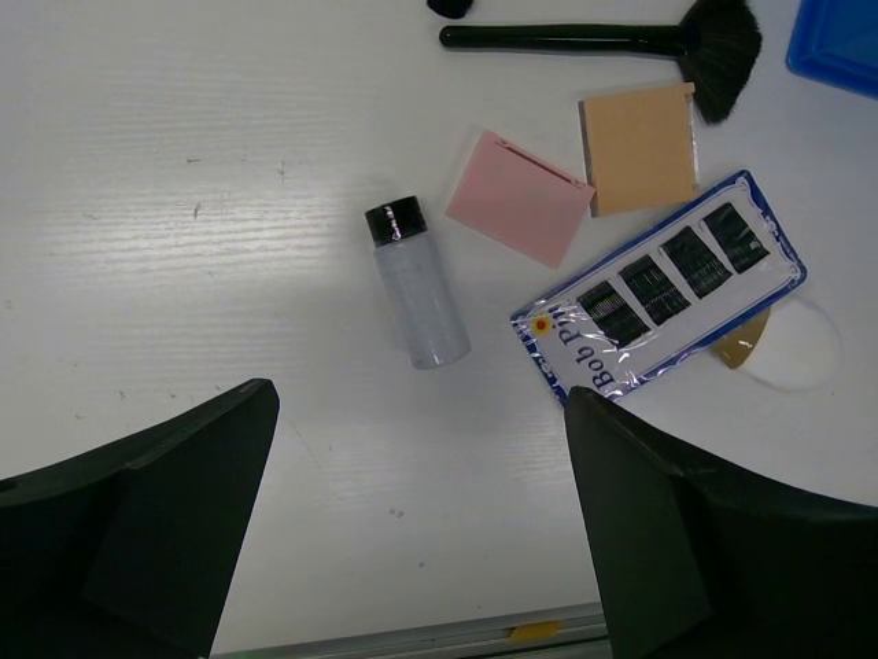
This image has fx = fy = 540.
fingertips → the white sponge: 29.5 centimetres
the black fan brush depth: 29.7 centimetres
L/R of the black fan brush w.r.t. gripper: Right
